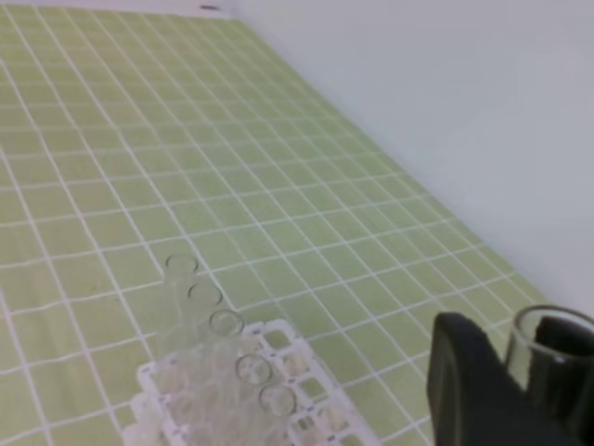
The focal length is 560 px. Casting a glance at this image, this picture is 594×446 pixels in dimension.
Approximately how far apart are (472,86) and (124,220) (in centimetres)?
41.8

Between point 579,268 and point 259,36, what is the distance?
0.635 meters

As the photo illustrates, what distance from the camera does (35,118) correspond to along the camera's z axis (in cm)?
58.3

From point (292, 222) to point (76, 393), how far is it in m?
0.284

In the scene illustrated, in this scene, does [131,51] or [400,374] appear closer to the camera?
[400,374]

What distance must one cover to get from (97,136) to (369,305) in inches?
12.95

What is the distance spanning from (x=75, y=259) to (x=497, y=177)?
461mm

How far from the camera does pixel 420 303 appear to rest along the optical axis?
54.1 cm

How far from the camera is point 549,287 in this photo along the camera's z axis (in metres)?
0.619

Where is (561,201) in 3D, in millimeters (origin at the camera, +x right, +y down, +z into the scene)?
(285, -39, 592)

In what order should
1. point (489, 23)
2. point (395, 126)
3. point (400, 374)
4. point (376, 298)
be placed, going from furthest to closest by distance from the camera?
point (395, 126)
point (489, 23)
point (376, 298)
point (400, 374)

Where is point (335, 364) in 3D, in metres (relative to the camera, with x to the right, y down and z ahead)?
(0.038, 0.100, 0.449)

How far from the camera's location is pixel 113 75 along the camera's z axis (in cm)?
70.3

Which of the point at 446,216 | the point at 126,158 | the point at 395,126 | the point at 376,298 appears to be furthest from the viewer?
the point at 395,126

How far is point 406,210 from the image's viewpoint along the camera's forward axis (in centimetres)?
67.0

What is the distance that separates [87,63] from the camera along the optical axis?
707mm

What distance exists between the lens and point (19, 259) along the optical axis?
17.04 inches

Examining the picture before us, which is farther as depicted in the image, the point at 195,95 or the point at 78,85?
the point at 195,95

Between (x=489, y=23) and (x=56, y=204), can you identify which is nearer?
(x=56, y=204)

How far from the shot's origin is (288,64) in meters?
0.909

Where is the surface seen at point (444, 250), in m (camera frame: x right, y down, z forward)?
(0.174, 0.013, 0.627)

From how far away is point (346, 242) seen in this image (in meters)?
0.581

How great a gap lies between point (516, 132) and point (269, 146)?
27.9cm
